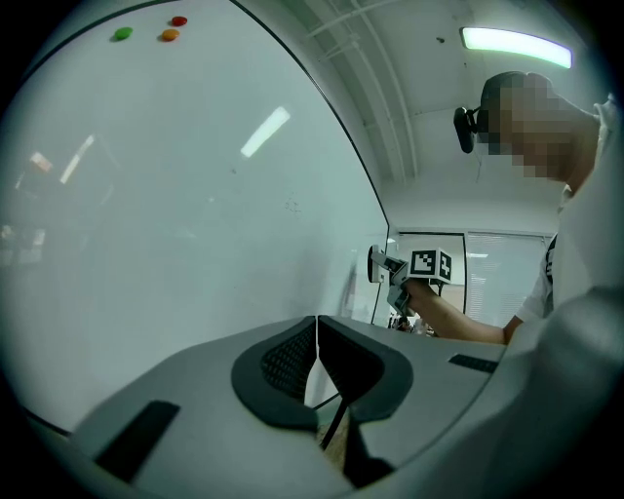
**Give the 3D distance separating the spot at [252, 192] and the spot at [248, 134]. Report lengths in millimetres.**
94 mm

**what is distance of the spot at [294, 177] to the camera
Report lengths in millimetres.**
261 mm

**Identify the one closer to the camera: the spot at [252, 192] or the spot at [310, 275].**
the spot at [252, 192]

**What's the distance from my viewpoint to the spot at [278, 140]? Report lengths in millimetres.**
227 mm

